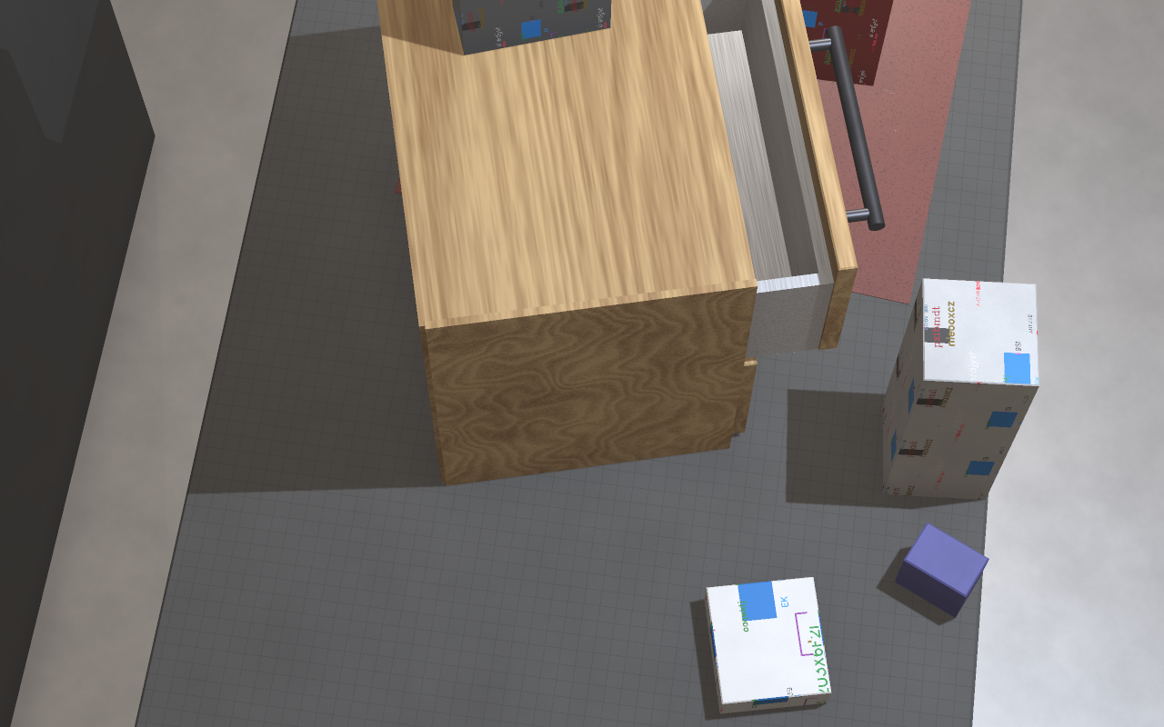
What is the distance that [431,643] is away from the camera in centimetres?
154.5

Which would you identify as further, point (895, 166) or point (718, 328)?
point (895, 166)

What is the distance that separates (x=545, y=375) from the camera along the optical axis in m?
1.441

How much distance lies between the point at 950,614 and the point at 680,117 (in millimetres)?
401

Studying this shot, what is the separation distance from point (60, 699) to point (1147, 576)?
3.566 ft

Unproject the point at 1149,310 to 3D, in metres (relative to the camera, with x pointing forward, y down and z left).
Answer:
(2.414, -0.056, -0.601)

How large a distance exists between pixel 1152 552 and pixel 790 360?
2.687ft

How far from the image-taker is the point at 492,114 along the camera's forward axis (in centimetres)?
141.3

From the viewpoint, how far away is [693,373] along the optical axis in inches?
57.94

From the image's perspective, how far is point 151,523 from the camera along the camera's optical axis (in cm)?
231.0

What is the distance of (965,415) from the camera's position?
1.455 meters

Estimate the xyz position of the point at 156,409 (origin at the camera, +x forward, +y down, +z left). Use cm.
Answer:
(236.1, 4.8, 44.0)

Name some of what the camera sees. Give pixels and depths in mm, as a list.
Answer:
- box (959, 387): 1415 mm

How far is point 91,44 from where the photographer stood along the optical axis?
7.226ft

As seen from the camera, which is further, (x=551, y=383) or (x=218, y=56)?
(x=218, y=56)

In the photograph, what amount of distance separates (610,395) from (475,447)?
0.355ft

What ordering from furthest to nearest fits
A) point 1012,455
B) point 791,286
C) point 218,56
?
1. point 218,56
2. point 1012,455
3. point 791,286

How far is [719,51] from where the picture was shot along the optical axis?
1578 millimetres
